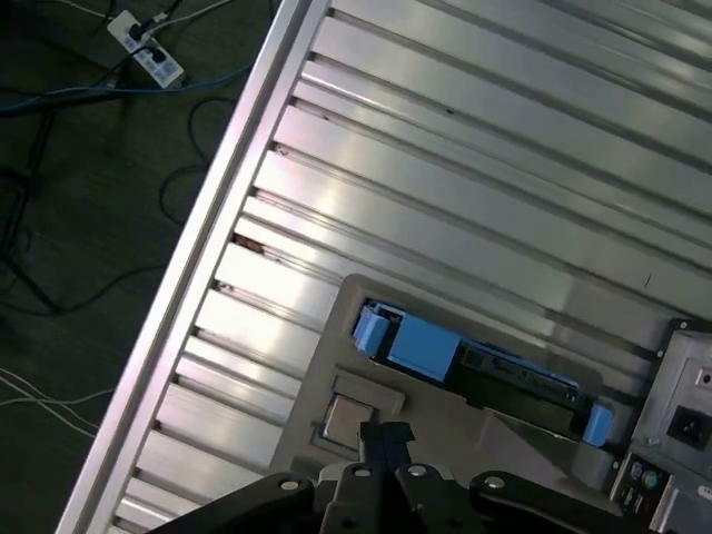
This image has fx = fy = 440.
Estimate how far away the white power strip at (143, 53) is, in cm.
117.9
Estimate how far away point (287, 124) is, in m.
0.354
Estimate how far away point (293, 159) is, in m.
0.356
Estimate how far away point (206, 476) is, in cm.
34.4
